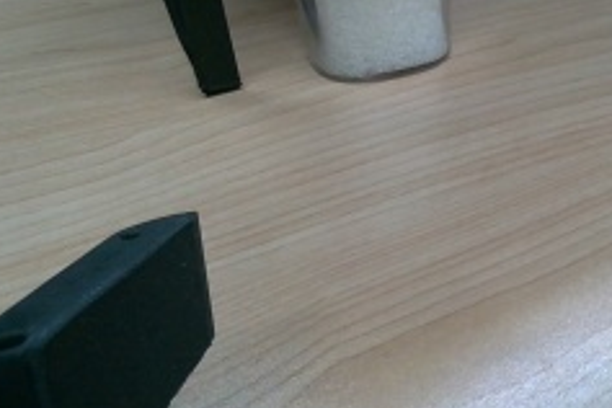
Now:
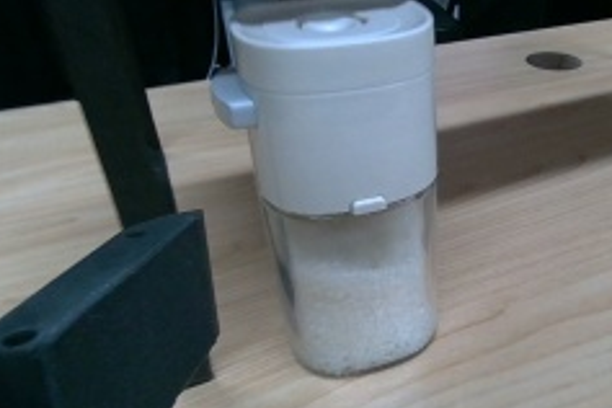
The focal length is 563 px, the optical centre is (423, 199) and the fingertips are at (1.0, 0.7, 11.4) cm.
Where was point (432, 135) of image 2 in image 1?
out of view
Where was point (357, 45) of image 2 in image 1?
out of view
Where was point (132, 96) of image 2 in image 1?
out of view
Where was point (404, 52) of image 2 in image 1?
out of view
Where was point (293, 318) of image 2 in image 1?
[313, 19]
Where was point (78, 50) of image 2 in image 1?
out of view
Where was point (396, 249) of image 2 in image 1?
out of view
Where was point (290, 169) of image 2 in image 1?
out of view
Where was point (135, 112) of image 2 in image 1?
out of view
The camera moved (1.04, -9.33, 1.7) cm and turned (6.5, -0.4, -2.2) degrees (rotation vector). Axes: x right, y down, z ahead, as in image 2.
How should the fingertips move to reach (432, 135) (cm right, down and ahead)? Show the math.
In image 1: out of view, so can't triangulate
Estimated depth ≈ 19.6 cm
Right of the camera = (x − centre x) × depth ÷ focal length = (432 − 423) × 19.6 ÷ 563 = 0.3 cm
Down from the camera = (y − centre y) × depth ÷ focal length = (135 − 199) × 19.6 ÷ 563 = -2.2 cm
Offset = (right, down, depth) − fingertips = (0.3, -2.2, 19.6) − (1.0, 0.7, 11.4) = (-0.7, -2.9, 8.2) cm
Between the fingers? no
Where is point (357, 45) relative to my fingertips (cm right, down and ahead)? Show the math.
In image 1: out of view, so can't triangulate
Estimated depth ≈ 16.2 cm
Right of the camera = (x − centre x) × depth ÷ focal length = (357 − 423) × 16.2 ÷ 563 = -1.9 cm
Down from the camera = (y − centre y) × depth ÷ focal length = (45 − 199) × 16.2 ÷ 563 = -4.4 cm
Offset = (right, down, depth) − fingertips = (-1.9, -4.4, 16.2) − (1.0, 0.7, 11.4) = (-2.9, -5.1, 4.8) cm
Between the fingers? no
